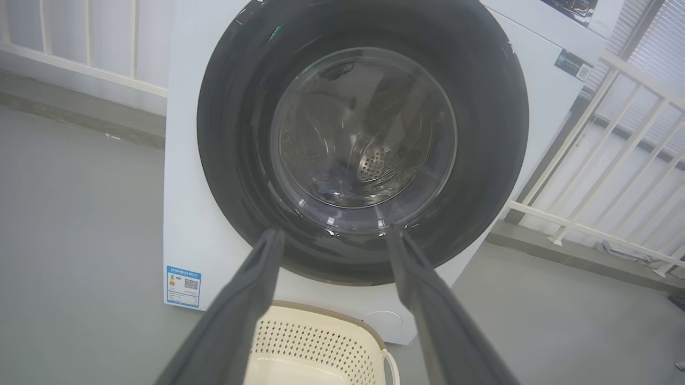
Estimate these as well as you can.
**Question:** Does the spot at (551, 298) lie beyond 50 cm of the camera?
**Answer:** Yes.

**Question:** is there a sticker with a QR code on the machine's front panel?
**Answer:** Yes, there's a blue and white sticker with a QR code near its lower left corner.

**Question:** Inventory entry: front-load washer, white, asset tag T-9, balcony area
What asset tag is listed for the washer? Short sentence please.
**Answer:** The washer's asset tag is T-9.

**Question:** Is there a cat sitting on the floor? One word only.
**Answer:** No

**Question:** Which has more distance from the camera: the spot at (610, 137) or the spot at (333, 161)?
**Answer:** The spot at (610, 137).

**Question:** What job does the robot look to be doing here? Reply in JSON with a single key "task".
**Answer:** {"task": "laundry at a front-loading washing machine"}

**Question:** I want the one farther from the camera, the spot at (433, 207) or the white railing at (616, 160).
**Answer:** The white railing at (616, 160).

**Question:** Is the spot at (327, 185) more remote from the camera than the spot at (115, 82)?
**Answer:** No.

